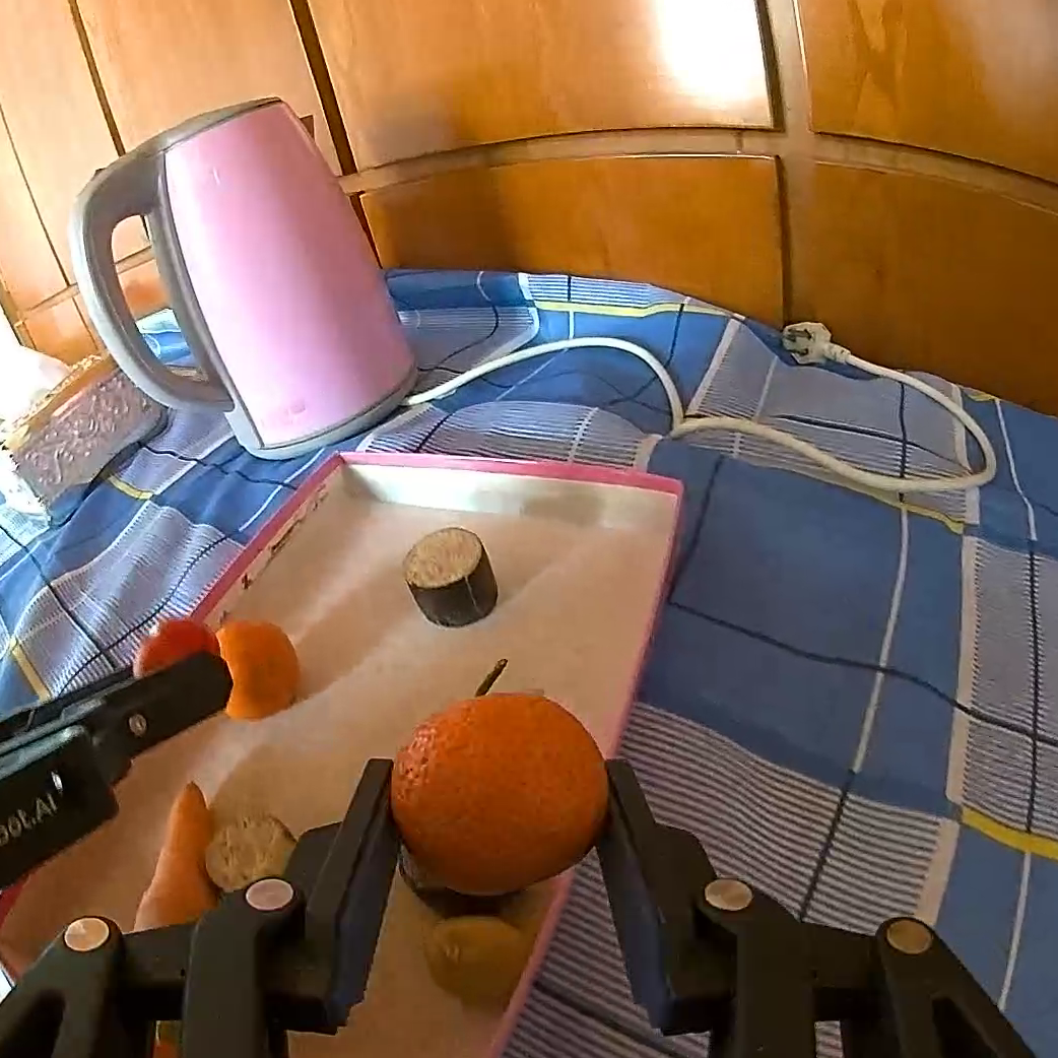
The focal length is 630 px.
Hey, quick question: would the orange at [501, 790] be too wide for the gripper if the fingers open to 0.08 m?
no
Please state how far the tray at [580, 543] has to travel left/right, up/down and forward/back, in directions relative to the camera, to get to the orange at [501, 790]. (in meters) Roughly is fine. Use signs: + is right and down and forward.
(-0.04, 0.06, -0.18)
